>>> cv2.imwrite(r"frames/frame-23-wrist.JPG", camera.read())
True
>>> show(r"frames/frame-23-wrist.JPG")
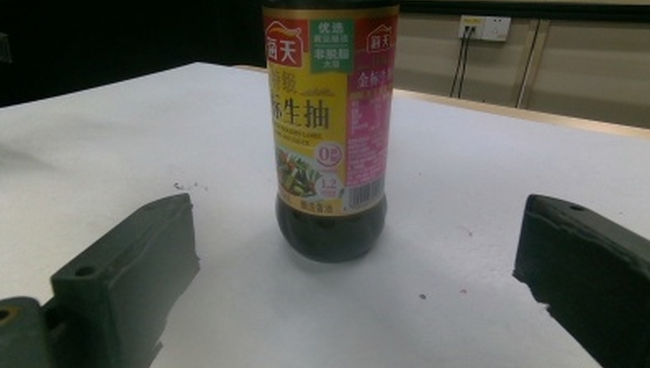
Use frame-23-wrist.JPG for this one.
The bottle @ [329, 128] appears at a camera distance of 0.159 metres.
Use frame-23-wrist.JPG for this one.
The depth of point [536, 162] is 0.304 metres.
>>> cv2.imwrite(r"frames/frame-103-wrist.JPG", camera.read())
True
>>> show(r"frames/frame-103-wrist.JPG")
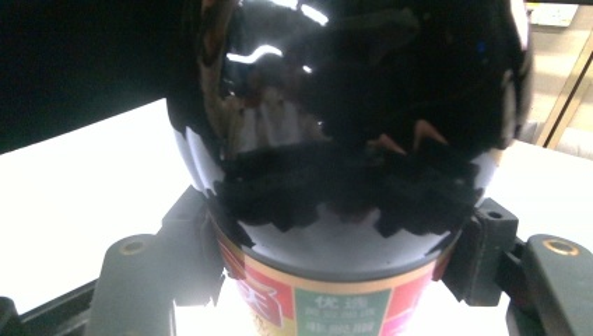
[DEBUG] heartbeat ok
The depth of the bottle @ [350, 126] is 0.042 metres.
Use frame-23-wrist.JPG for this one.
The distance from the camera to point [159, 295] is 0.072 metres.
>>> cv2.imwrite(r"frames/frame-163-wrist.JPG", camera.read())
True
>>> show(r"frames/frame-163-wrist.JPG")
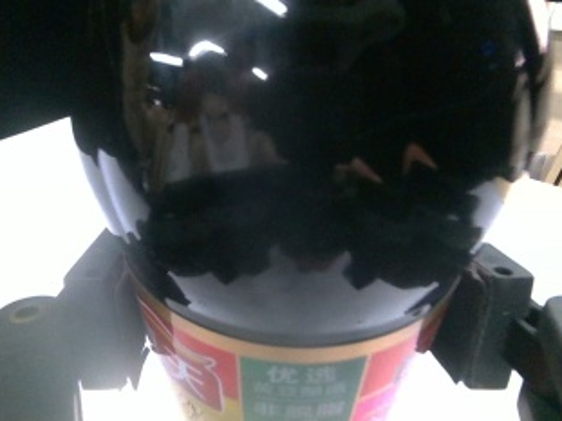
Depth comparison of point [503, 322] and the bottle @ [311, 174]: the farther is point [503, 322].
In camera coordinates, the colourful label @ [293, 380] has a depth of 0.063 metres.
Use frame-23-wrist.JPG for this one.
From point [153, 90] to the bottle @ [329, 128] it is 0.458 metres.
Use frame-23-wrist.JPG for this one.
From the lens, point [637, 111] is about 1.219 metres away.
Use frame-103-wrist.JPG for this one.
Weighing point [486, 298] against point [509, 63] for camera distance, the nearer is point [509, 63].
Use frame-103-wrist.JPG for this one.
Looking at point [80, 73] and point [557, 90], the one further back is point [557, 90].
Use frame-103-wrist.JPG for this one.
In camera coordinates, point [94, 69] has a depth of 0.394 metres.
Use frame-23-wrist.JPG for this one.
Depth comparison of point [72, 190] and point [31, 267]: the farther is point [72, 190].
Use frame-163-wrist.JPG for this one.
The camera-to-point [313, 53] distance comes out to 0.037 metres.
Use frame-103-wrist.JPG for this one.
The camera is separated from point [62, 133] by 0.388 metres.
